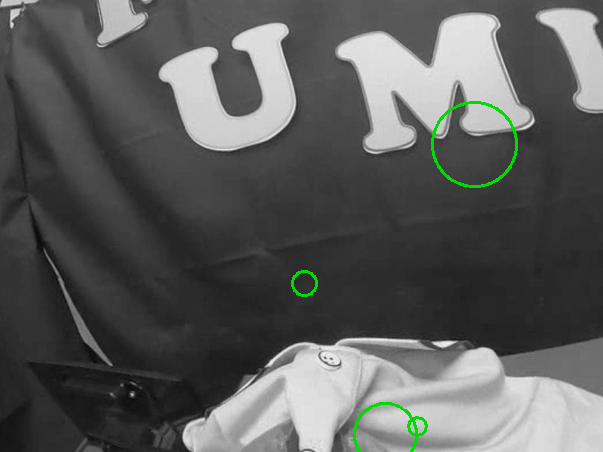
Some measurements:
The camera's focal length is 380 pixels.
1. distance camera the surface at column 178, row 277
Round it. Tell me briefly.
0.92 metres or so.
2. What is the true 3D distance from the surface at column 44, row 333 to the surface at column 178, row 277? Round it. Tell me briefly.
My estimate is 0.44 metres.
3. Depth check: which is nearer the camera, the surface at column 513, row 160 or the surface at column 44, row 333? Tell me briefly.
Looks like the surface at column 513, row 160.
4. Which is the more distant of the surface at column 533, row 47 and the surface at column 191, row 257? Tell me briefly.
It would be the surface at column 191, row 257.
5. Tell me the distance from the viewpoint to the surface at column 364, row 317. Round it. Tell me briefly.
About 0.88 metres.
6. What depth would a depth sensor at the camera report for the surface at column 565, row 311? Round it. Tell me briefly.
The camera is 0.74 metres from the surface at column 565, row 311.
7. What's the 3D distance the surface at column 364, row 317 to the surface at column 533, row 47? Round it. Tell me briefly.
Estimated: 0.83 metres.
